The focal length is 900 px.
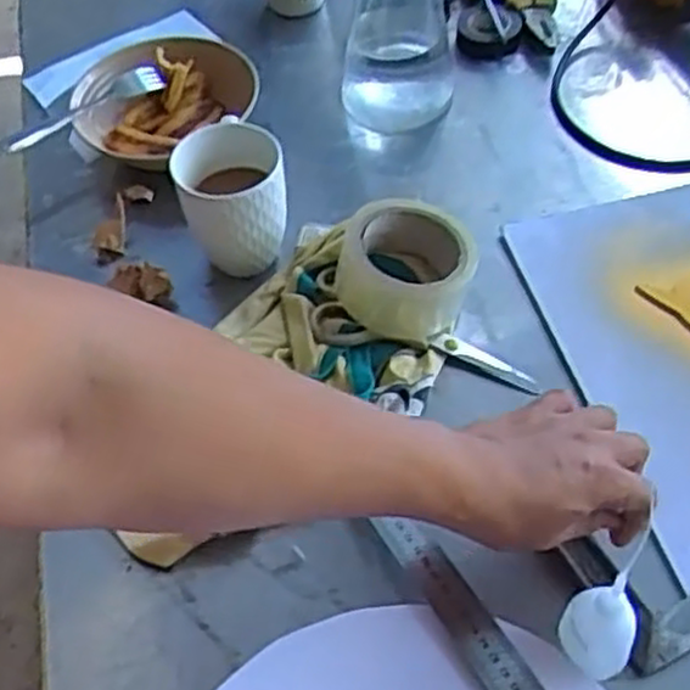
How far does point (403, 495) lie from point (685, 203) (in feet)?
1.568

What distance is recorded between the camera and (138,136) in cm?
82.2

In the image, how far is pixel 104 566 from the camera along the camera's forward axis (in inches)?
23.46

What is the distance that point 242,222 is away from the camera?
675mm

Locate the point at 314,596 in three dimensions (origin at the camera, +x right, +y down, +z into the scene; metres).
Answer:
(-0.020, 0.162, 0.576)

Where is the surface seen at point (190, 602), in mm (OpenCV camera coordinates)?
(-100, 167, 578)

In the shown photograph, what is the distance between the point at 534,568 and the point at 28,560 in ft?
3.552

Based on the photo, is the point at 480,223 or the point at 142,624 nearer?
the point at 142,624

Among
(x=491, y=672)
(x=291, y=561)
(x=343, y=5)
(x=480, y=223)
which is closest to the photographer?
(x=491, y=672)

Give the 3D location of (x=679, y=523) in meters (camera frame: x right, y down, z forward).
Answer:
(0.217, 0.116, 0.587)

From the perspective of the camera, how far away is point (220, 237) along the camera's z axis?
0.706 m

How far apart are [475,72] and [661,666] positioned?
59.1 centimetres

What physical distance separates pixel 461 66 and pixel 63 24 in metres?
0.432

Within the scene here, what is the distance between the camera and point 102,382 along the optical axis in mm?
313

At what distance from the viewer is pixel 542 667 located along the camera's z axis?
0.523 m

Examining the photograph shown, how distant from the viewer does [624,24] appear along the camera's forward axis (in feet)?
3.091

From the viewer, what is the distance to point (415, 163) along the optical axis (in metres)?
0.866

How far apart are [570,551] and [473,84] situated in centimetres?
50.9

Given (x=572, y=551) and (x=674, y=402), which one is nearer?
(x=572, y=551)

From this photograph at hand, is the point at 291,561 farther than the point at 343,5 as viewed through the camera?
No

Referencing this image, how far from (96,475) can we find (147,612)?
0.284 metres

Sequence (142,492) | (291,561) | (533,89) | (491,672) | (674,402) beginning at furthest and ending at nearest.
(533,89) → (674,402) → (291,561) → (491,672) → (142,492)

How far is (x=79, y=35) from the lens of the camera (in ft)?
3.153
